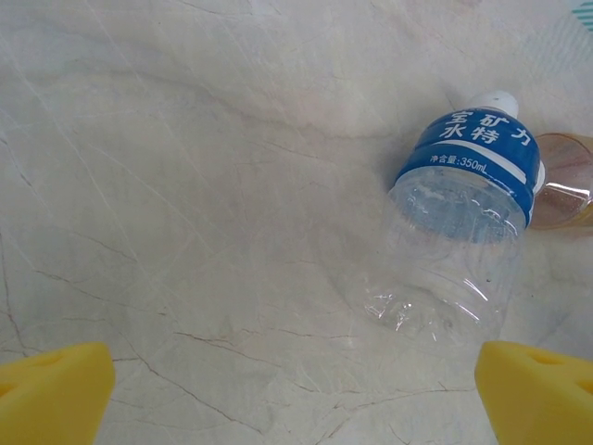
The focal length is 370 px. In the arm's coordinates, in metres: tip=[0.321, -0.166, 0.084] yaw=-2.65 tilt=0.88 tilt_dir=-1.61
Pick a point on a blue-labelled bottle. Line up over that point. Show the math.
Blue-labelled bottle: pixel (437, 283)
Spot straight below the gripper: (209, 349)
Error right in the image ~ 0.073 m
Error up in the image ~ 0.024 m
Image right, in the arm's axes = (cos(yaw), sin(yaw)) = (cos(-2.65), sin(-2.65)) = (-0.882, -0.472)
Image up, in the arm's axes = (-sin(yaw), cos(yaw)) = (0.472, -0.882)
Move = error right * image right + error up * image up = 0.073 * (-0.882, -0.472) + 0.024 * (0.472, -0.882) = (-0.053, -0.056) m
Goal = tip + move = (0.321, -0.166) + (-0.053, -0.056) = (0.268, -0.222) m
Distance to move = sqrt((-0.053)**2 + (-0.056)**2) = 0.077 m
Lined up already (within 0.02 m)? 0.077 >= 0.02, so no
